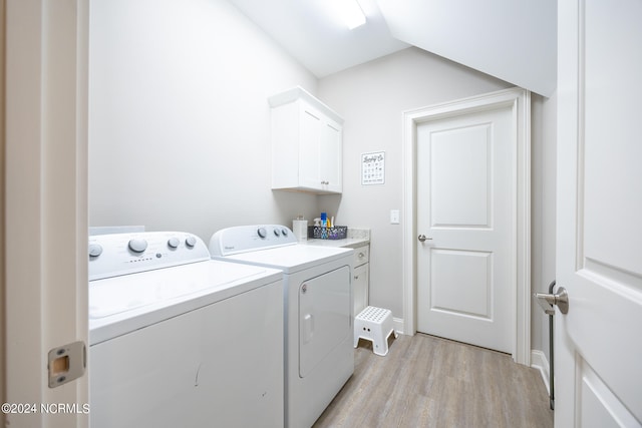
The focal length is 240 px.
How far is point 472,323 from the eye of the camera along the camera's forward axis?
210 centimetres

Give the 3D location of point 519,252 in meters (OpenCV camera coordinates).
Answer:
(1.52, 0.29, 1.86)

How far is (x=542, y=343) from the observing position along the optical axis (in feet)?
5.81

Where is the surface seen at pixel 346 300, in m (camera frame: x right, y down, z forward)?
(0.17, 0.57, 1.60)

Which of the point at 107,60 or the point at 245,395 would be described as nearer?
the point at 245,395

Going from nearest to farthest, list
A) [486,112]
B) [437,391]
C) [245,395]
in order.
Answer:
[245,395] < [437,391] < [486,112]

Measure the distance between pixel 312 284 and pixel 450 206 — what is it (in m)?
1.58

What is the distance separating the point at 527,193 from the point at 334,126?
1720 millimetres

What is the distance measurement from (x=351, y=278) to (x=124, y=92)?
1676 mm

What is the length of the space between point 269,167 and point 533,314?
2367 mm

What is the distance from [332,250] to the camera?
1639 mm

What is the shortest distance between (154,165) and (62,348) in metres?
1.25

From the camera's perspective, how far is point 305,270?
4.00 ft

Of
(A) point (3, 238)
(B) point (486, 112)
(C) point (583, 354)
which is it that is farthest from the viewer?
(B) point (486, 112)

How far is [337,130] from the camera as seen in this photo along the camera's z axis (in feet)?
8.35

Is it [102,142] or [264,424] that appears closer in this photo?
[264,424]

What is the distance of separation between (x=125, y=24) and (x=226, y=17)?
2.38ft

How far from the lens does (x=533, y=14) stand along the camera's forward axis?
1.21m

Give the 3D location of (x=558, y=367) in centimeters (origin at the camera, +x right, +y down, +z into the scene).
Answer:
(63, 41, 65)

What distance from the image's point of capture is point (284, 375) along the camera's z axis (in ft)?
3.65

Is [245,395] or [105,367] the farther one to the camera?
[245,395]

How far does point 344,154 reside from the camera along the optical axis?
264cm

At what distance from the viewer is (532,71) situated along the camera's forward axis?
1513 mm
